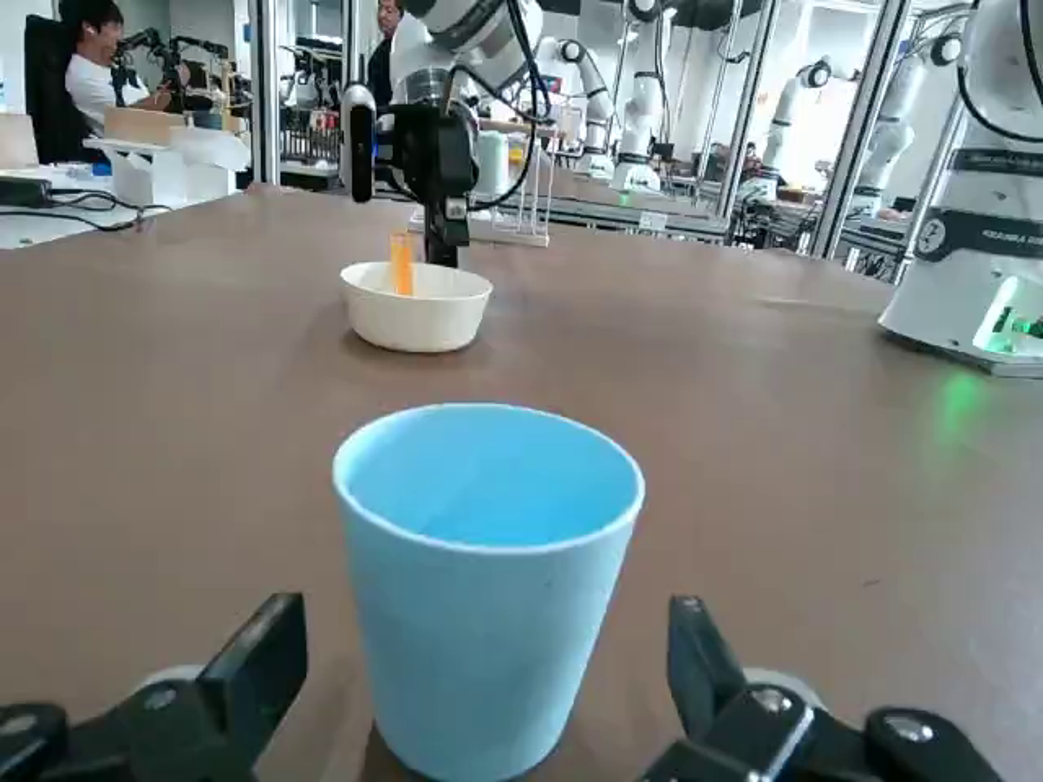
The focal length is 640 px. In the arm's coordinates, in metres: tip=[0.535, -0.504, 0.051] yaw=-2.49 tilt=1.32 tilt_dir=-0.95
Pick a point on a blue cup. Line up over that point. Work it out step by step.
Blue cup: pixel (489, 605)
Going straight down, the gripper lands at: (473, 760)
Gap right in the image: about -0.001 m
Gap up in the image: about -0.018 m (measured parallel to the ground, though from here the point appears above the landing spot)
Image right, in the arm's axes = (cos(yaw), sin(yaw)) = (cos(-2.49), sin(-2.49)) = (-0.795, -0.606)
Image up, in the arm's axes = (-sin(yaw), cos(yaw)) = (0.606, -0.795)
Move = gap right * image right + gap up * image up = -0.001 * (-0.795, -0.606) + (-0.018) * (0.606, -0.795) = (-0.010, 0.015) m
Goal = tip + move = (0.535, -0.504) + (-0.010, 0.015) = (0.525, -0.489) m
Length of the move = sqrt((-0.010)^2 + 0.015^2) = 0.018 m
Lined up to begin with (within 0.02 m)? 0.018 < 0.02, so yes
